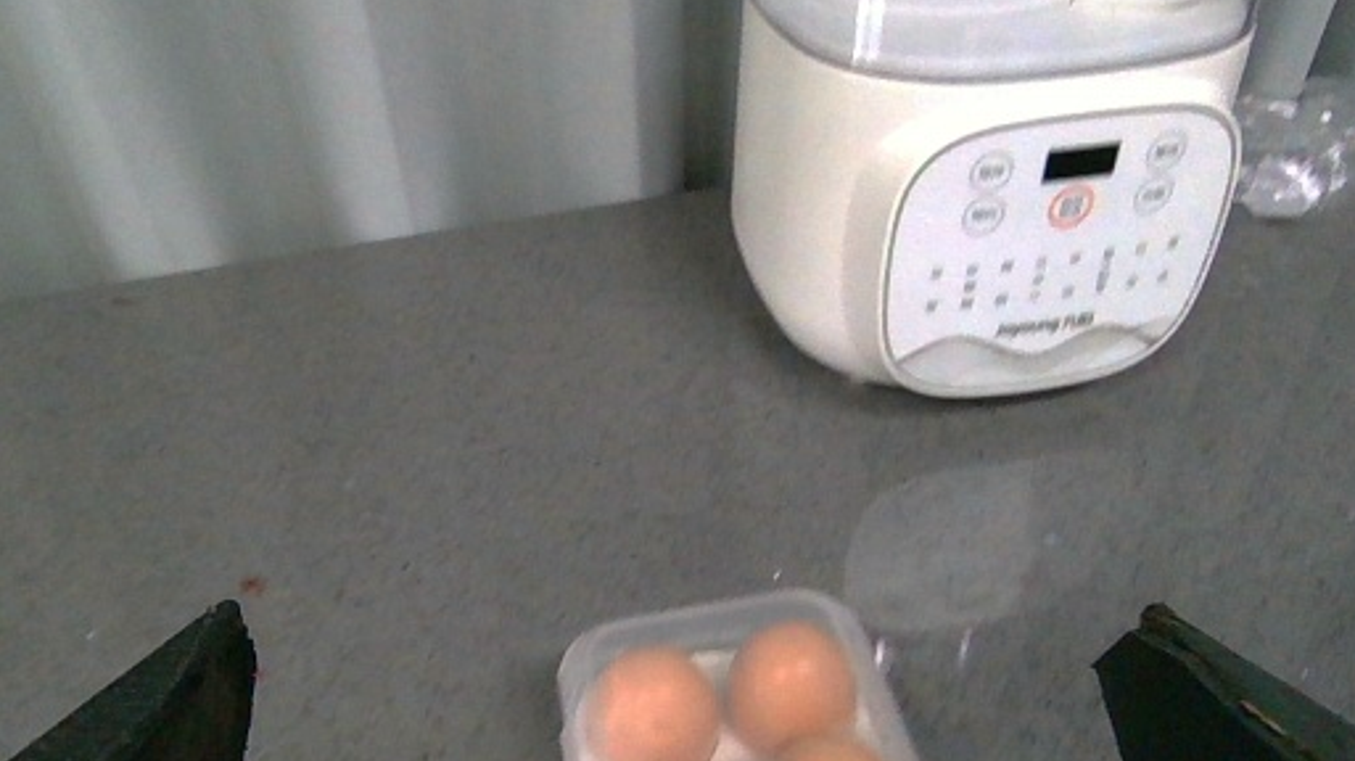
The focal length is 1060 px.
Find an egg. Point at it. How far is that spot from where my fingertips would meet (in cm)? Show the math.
Where the fingertips would meet: pixel (677, 645), depth: about 10.2 cm
Egg: pixel (788, 683), depth: about 32.0 cm
Ahead = object depth - fingertip depth = 32.0 - 10.2 = 21.8 cm
Right of the fingertips: about 5.3 cm
Down from the fingertips: about 5.8 cm
Distance = sqrt(ahead^2 + right^2 + down^2) = sqrt(21.8^2 + 5.3^2 + 5.8^2) = 23.2 cm
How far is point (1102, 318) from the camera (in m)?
0.462
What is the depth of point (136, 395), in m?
0.570
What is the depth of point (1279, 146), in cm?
61.3
